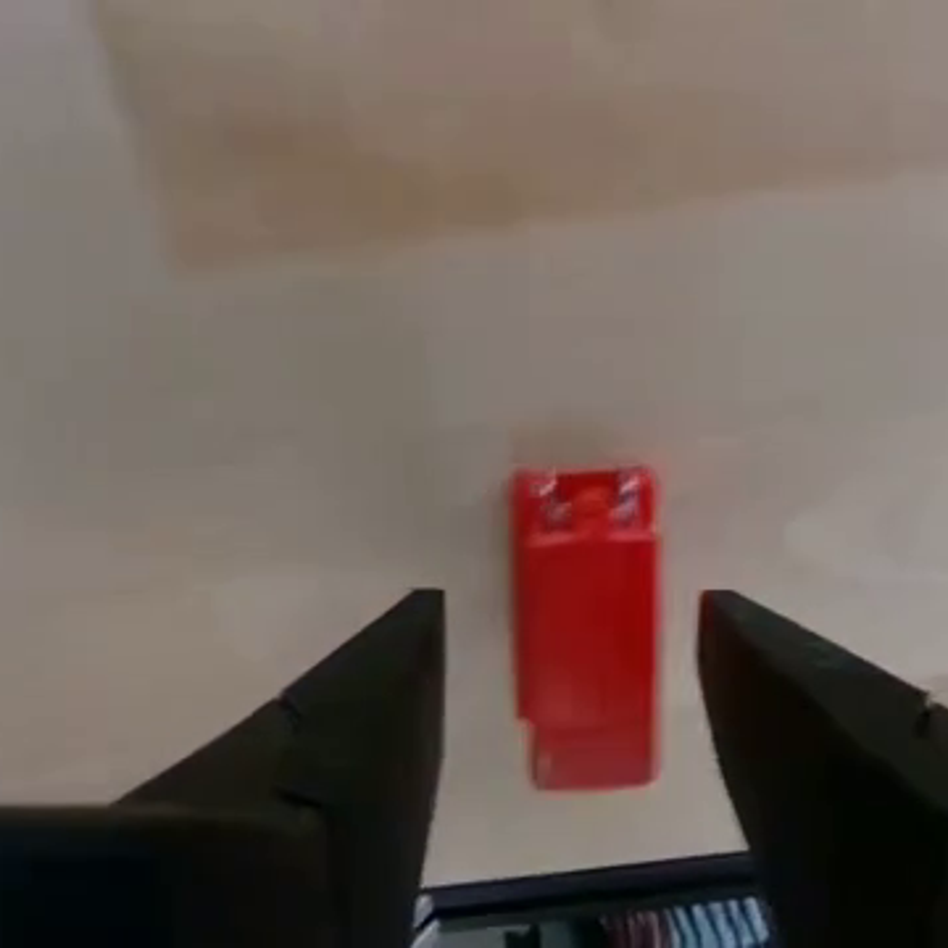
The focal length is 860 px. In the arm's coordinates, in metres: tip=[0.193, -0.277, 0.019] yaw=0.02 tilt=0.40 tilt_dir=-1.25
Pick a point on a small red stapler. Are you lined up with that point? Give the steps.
Small red stapler: at (585, 628)
Spot straight below the gripper: (562, 588)
Gap right in the picture ≈ 0.004 m
Gap up in the picture ≈ -0.007 m
Picture right, in the arm's axes = (cos(yaw), sin(yaw)) = (cos(0.02), sin(0.02)) = (1.000, 0.020)
Picture up, in the arm's axes = (-sin(yaw), cos(yaw)) = (-0.020, 1.000)
Move = gap right × picture right + gap up × picture up = 0.004 × (1.000, 0.020) + (-0.007) × (-0.020, 1.000) = (0.004, -0.007) m
Goal = tip + move = (0.193, -0.277) + (0.004, -0.007) = (0.197, -0.284) m
Length of the move = √(0.004² + (-0.007)²) = 0.008 m
Lined up (within 0.02 m)? 0.008 < 0.02, so yes
